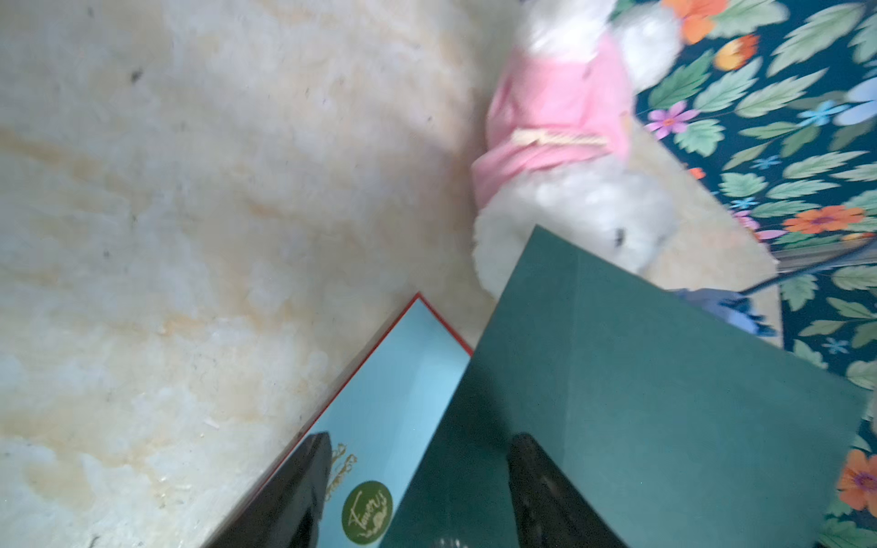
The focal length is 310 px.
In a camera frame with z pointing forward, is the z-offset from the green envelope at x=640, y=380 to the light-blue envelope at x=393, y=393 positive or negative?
positive

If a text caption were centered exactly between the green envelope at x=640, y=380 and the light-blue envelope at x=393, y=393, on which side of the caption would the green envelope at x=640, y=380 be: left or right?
right

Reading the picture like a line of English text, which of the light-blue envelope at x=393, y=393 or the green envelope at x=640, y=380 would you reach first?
the light-blue envelope

